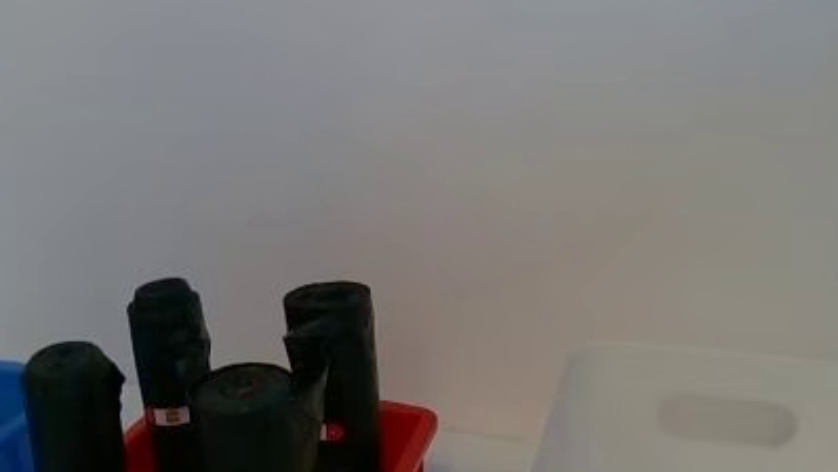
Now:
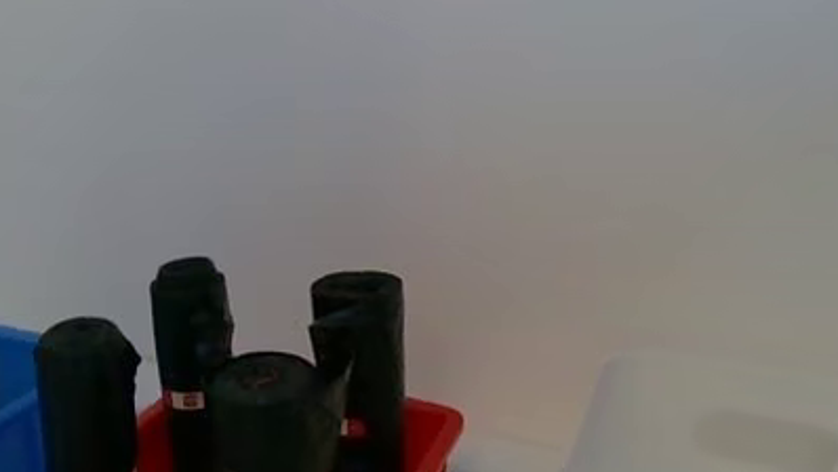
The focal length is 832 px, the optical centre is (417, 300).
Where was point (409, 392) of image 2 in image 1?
[383, 396]
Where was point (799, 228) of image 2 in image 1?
[742, 218]
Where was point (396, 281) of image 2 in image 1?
[365, 289]
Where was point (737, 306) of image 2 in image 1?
[690, 294]
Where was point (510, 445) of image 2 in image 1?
[484, 441]
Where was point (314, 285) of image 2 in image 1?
[286, 298]
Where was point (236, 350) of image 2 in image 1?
[215, 365]
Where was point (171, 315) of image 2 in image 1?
[149, 335]
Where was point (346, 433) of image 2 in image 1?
[325, 437]
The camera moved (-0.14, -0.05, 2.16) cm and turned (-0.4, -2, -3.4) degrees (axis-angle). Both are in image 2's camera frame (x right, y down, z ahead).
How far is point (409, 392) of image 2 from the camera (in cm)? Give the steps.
Same point in image 1: (383, 396)
Lens distortion: small
With the camera's turn undone = (383, 396) rotated by (0.4, 2, 3.4) degrees = (407, 389)
Parallax in y = 389 - 392 = -3 px, too small to triangulate
Depth by eye ≈ 61.7 cm
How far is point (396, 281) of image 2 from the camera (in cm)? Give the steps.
Same point in image 1: (365, 289)
Lens distortion: small
With the camera's turn undone = (365, 289) rotated by (0.4, 2, 3.4) degrees = (395, 281)
Parallax in x = 395 - 396 = -1 px, too small to triangulate
Depth by eye ≈ 42.5 cm
